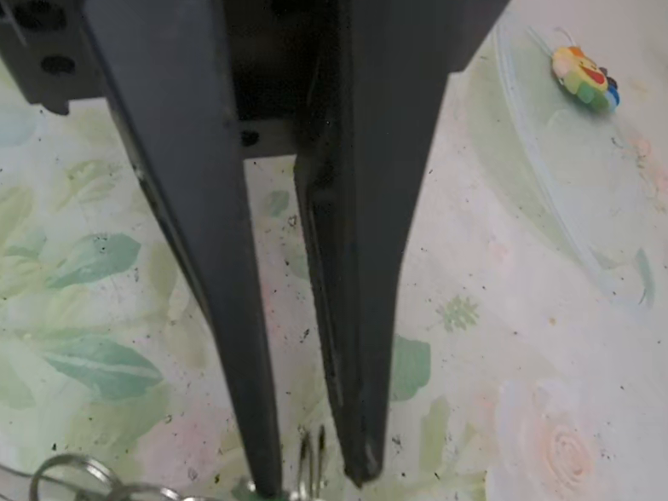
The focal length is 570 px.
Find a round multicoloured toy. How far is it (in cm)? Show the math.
Position in the image: (579, 77)
Edge pixels: (553, 54), (616, 105)
Span in pixels = √((616 − 553)² + (105 − 54)²) = 81 px
True span ≈ 7.0 cm
Depth = focal length × true span / span in pixels = 570 × 7.0 / 81 = 49.3 cm
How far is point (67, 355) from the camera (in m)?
0.265
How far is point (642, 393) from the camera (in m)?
0.421
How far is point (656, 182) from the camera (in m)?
0.527
